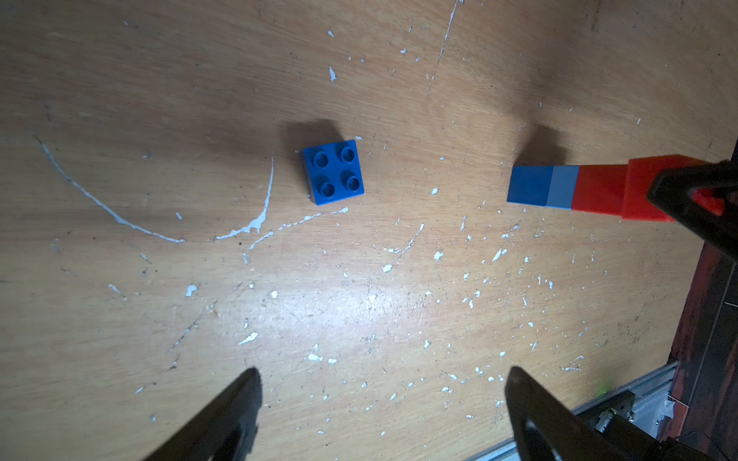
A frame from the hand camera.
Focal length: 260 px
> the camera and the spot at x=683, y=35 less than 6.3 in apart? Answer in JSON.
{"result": false}
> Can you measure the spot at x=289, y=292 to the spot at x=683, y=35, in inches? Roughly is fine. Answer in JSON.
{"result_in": 22}
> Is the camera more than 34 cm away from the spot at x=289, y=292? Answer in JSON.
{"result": false}
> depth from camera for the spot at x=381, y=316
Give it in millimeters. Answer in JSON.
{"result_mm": 217}
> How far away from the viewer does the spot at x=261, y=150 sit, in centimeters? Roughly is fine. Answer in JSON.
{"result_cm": 15}
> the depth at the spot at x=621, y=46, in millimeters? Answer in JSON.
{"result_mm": 281}
